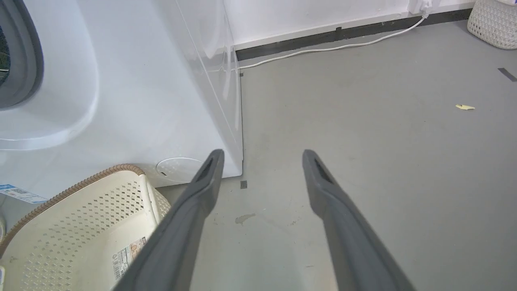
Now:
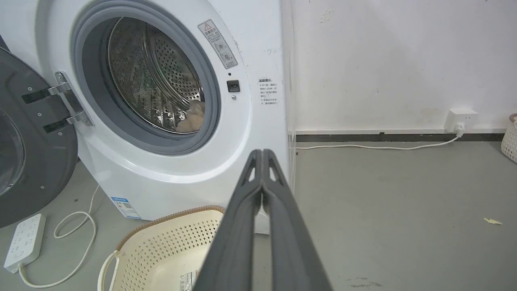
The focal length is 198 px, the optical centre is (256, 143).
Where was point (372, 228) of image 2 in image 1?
[336, 142]
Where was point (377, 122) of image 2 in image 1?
[332, 15]
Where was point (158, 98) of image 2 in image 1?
out of view
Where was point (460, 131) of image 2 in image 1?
[426, 10]
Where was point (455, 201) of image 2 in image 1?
[423, 94]
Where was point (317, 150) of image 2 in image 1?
[265, 65]
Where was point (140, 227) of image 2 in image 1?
[24, 219]
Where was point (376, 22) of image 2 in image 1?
out of view
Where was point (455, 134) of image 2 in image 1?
[420, 16]
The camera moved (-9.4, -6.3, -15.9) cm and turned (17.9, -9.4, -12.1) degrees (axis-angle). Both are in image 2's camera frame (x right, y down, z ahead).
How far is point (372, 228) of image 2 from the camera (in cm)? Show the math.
Match in image 1: (336, 142)
Lens distortion: small
Corrected for the turn = (336, 142) rotated by (-17.9, 9.4, 12.1) degrees = (375, 232)
Disparity in y = 232 − 228 = 4 px, too small to triangulate
Depth ≈ 59.9 cm
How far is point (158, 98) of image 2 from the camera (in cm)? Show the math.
Match in image 1: out of view, so can't triangulate
Depth ≈ 65.5 cm
